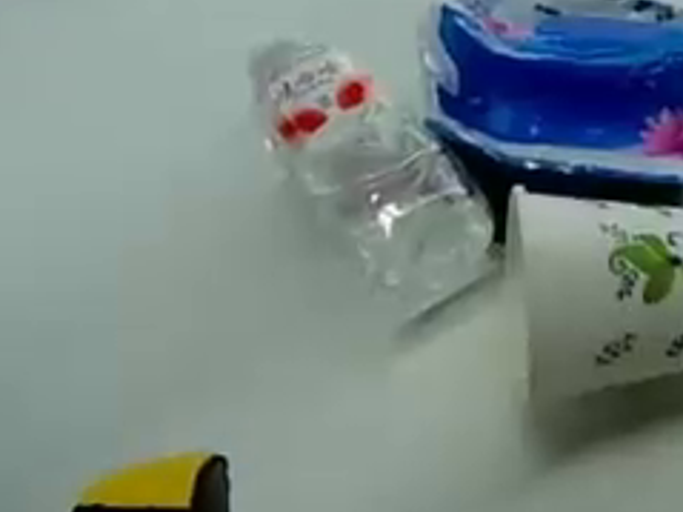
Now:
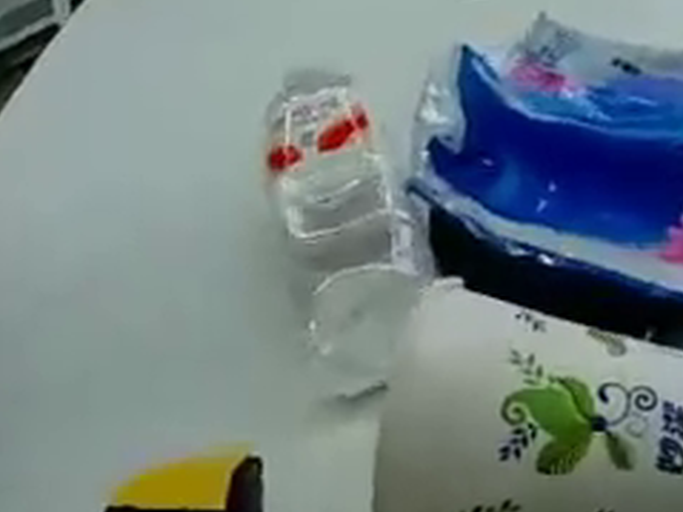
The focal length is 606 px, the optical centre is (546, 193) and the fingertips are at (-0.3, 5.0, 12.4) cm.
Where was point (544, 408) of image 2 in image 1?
[638, 257]
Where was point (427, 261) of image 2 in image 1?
[472, 184]
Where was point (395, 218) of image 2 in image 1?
[436, 153]
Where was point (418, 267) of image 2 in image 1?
[467, 189]
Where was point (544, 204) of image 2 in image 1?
[536, 128]
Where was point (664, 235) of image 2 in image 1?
[639, 138]
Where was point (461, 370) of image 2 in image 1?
[567, 245]
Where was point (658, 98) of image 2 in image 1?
[593, 33]
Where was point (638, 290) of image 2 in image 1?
[637, 180]
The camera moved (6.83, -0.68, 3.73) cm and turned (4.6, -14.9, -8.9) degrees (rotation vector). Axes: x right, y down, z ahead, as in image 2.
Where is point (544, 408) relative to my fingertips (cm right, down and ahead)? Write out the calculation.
In image 1: (638, 257)
Lens distortion: small
With the camera's turn undone = (638, 257) rotated by (-4.6, 14.9, 8.9) degrees = (795, 341)
Disparity in x = 795 - 544 = 251 px
Pixels from centre = 795 - 546 = 249 px
Depth = (focal length × move right - pixels from centre × move ahead) / disparity = (606 × 6.83 - 249 × 3.73) / 251 = (4138.98 - 928.77) / 251 = 3210.21 / 251 = 12.8 cm
Right of the camera ≈ 0.0 cm
Down from the camera ≈ 4.7 cm
From the fingertips = (right, down, depth) - fingertips = (0.0, 4.7, 12.8) - (-0.3, 5.0, 12.4) = (0.3, -0.3, 0.4) cm
Between the fingers? yes
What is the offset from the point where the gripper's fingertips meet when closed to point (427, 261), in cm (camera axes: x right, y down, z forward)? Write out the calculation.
In image 1: (472, 184)
Lens distortion: small
With the camera's turn undone = (472, 184) rotated by (-4.6, 14.9, 8.9) degrees = (628, 234)
Disparity in x = 628 - 427 = 201 px
Pixels from centre = 628 - 546 = 82 px
Depth = (focal length × move right - pixels from centre × move ahead) / disparity = (606 × 6.83 - 82 × 3.73) / 201 = (4138.98 - 305.86) / 201 = 3833.12 / 201 = 19.1 cm
Right of the camera = (x - centre x) × depth / focal length = (427 - 546) × 19.1 / 606 = -3.8 cm
Down from the camera = (y - centre y) × depth / focal length = (261 - 193) × 19.1 / 606 = 2.1 cm
From the fingertips = (right, down, depth) - fingertips = (-3.8, 2.1, 19.1) - (-0.3, 5.0, 12.4) = (-3.5, -2.9, 6.7) cm
Between the fingers? no
